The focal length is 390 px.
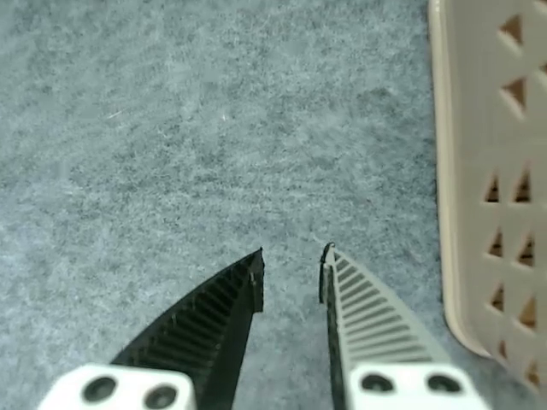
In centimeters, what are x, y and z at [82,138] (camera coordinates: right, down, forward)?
(-7.6, -2.6, 15.6)

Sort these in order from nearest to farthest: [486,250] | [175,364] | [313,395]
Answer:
[175,364], [486,250], [313,395]

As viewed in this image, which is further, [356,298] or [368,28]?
[368,28]

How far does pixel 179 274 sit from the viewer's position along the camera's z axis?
0.498 feet

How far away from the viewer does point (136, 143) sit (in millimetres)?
155

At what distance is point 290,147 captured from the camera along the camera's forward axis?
15.3 centimetres

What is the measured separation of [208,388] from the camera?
0.082 meters

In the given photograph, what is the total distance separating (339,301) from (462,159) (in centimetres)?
7.2

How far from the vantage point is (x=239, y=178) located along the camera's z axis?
0.501 ft

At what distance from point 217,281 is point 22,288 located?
0.302 feet

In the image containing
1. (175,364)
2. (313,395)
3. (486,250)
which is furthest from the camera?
(313,395)

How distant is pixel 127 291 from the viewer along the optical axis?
0.152 meters

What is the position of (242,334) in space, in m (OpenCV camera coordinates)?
(-0.009, 0.038, 0.113)

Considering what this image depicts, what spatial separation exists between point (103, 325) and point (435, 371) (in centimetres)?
12.5

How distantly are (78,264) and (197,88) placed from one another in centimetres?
8.5

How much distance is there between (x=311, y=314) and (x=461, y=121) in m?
0.089

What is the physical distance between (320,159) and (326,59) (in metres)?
0.040

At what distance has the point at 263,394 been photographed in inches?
5.87

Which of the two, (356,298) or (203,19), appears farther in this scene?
(203,19)

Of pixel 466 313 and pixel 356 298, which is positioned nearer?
pixel 356 298

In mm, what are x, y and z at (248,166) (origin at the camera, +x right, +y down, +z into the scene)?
(-9, -15, 153)

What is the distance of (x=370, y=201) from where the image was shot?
150 mm

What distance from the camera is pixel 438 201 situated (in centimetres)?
14.8
